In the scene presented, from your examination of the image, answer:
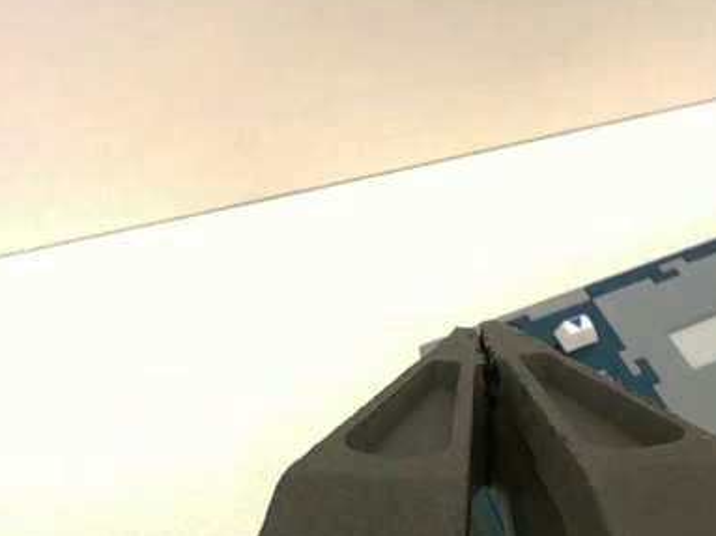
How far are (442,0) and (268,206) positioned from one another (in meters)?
0.217

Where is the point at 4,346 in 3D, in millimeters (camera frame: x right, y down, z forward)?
(-252, 56, 607)

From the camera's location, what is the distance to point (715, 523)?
0.073 meters

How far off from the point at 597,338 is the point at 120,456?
305 mm

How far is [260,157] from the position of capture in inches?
25.18

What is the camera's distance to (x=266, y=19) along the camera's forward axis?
1.810 ft

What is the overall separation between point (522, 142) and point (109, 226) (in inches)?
13.56

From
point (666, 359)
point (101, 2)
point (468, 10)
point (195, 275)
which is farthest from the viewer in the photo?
point (195, 275)

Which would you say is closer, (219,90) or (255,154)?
(219,90)

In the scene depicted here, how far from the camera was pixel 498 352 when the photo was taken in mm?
123

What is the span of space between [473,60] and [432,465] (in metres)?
0.555

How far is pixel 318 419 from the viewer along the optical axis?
1.721 feet

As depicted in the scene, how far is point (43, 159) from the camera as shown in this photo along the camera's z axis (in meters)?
0.606

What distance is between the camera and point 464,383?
0.109 m

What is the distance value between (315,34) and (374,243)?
16.1 cm

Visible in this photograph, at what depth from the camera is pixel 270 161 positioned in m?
0.643

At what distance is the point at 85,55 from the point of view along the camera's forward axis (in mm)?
550

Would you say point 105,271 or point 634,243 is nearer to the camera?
point 634,243

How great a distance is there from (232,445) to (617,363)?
24.6cm

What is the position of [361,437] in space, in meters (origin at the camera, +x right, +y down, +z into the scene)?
(0.001, 0.019, 0.093)

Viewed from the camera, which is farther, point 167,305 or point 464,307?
point 167,305

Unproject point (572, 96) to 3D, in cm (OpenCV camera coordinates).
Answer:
(17.7, -14.1, 64.6)

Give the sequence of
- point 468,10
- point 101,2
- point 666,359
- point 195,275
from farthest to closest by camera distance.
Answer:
point 195,275, point 468,10, point 101,2, point 666,359
